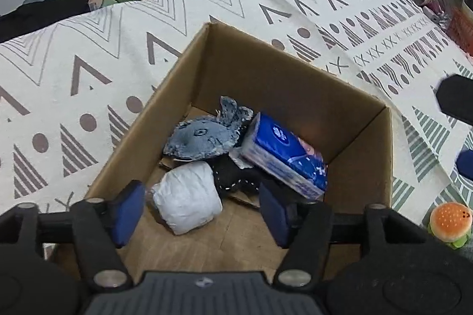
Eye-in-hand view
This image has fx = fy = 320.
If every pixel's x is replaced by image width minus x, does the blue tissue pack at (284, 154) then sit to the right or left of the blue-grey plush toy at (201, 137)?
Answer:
left
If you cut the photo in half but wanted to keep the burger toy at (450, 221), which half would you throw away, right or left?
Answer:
left
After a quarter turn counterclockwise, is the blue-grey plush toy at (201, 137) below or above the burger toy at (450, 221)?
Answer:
below
